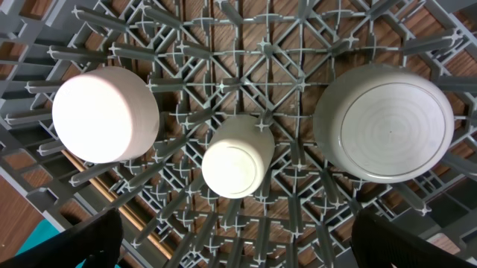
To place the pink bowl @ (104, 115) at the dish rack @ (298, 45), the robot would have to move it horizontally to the right in the image.
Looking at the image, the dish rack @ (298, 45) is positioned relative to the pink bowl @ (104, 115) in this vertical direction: up.
